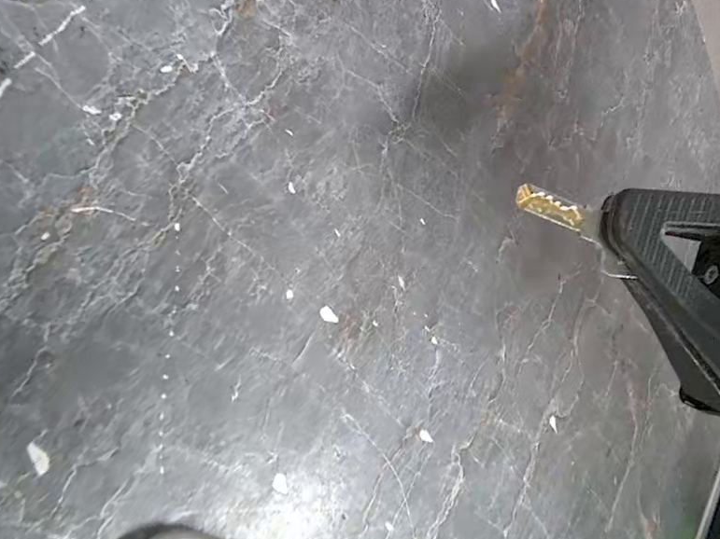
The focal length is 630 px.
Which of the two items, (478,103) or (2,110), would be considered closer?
(2,110)

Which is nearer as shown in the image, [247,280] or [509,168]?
[247,280]

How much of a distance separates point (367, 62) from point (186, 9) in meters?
0.063

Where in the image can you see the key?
(551,207)

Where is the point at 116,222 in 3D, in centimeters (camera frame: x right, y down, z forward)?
(-5.8, -1.0, 17.1)

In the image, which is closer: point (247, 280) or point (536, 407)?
point (247, 280)

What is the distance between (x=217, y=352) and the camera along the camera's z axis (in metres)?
0.181

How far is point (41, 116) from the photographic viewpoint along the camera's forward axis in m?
0.165

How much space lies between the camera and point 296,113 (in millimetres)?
207

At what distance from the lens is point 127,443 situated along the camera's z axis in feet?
0.536

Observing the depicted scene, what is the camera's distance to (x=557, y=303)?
0.281 meters

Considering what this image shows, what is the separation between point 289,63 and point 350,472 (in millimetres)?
121

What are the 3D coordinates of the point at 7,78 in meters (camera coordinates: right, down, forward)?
(-0.076, -0.039, 0.162)

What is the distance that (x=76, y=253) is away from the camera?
0.539 feet

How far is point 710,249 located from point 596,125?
0.424 feet

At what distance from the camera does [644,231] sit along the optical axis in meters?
0.179

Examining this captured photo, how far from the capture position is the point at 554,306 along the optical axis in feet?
0.918

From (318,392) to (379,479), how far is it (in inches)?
1.45
